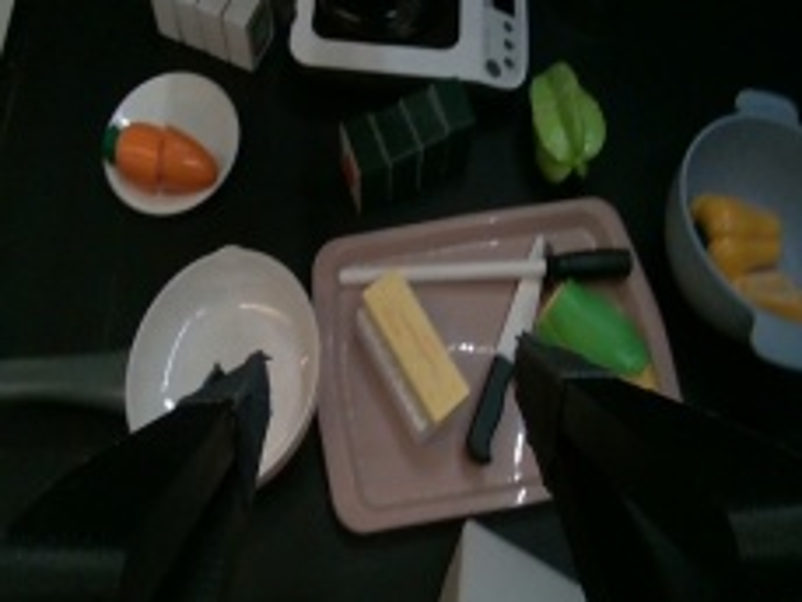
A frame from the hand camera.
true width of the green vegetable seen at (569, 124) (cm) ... 4.8
